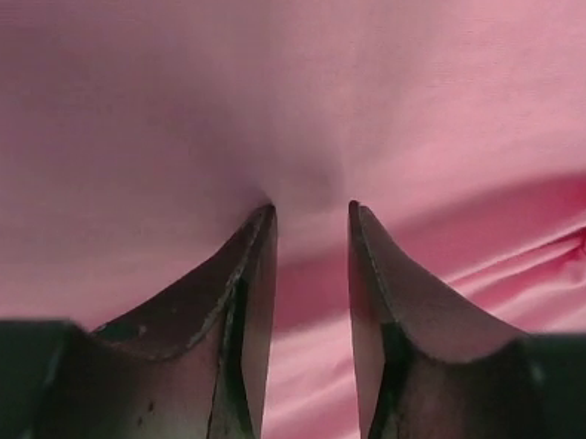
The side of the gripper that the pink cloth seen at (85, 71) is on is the left.
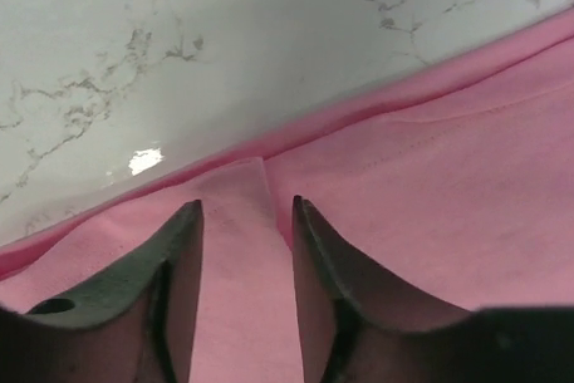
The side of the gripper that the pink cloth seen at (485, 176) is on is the right.
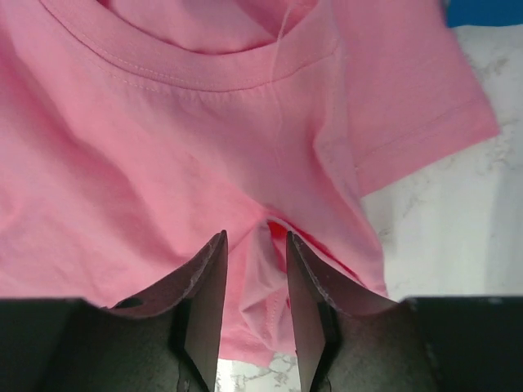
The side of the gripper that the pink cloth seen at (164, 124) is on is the left.
